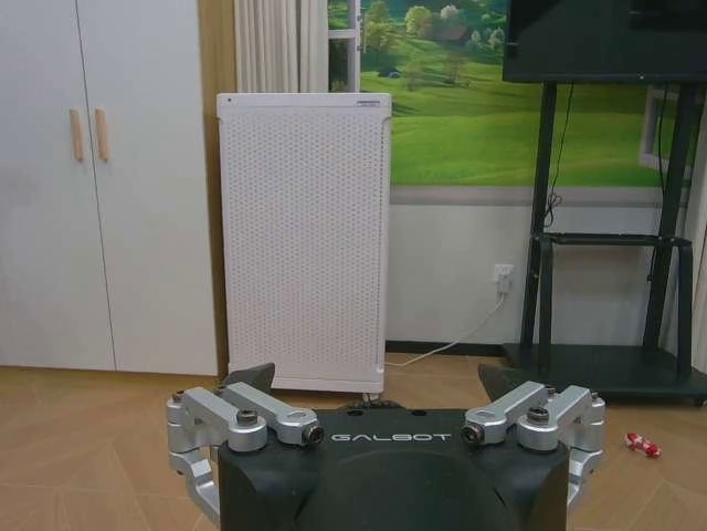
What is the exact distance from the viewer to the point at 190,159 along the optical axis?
1480 millimetres

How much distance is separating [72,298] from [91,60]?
0.850 metres

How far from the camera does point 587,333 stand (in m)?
1.981

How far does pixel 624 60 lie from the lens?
151.9cm

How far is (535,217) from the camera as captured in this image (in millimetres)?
1772

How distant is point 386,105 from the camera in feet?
4.475

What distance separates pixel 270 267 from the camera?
1.507 m

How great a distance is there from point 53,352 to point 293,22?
159.3 centimetres

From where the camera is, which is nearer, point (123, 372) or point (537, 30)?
point (537, 30)

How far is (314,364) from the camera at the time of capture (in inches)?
61.55

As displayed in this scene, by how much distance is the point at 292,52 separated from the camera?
1701mm

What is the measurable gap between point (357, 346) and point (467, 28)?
1.360 meters

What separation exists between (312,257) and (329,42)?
3.205ft

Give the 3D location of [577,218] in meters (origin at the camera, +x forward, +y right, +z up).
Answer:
(1.884, 0.971, 0.229)

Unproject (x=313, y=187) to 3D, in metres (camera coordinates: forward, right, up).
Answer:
(1.436, -0.136, 0.275)

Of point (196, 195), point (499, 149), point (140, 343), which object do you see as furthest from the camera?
point (499, 149)

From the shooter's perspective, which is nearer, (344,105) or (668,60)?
(344,105)
